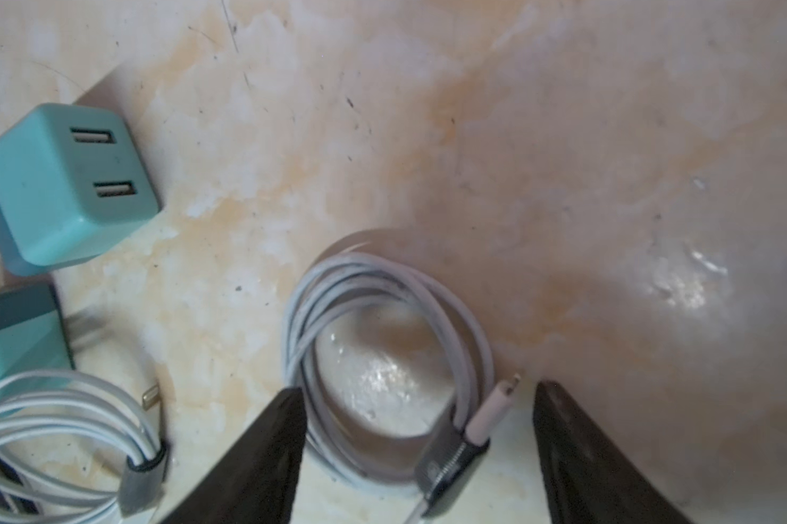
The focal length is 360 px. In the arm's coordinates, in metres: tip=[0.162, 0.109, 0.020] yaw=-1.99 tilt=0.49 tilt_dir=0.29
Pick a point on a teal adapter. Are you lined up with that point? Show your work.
Teal adapter: pixel (61, 186)
Going straight down, the gripper lands at: (432, 388)
Error right in the picture ≈ -0.113 m
Error up in the picture ≈ 0.056 m
Picture right, in the arm's axes = (cos(yaw), sin(yaw)) = (cos(-1.99), sin(-1.99)) = (-0.407, -0.913)
Picture up, in the arm's axes = (-sin(yaw), cos(yaw)) = (0.913, -0.407)
Move = error right × picture right + error up × picture up = -0.113 × (-0.407, -0.913) + 0.056 × (0.913, -0.407) = (0.097, 0.080) m
Goal = tip + move = (0.162, 0.109) + (0.097, 0.080) = (0.259, 0.189) m
Distance to move = √(0.097² + 0.080²) = 0.126 m
Lined up (within 0.02 m)? 0.126 ≥ 0.02, so no
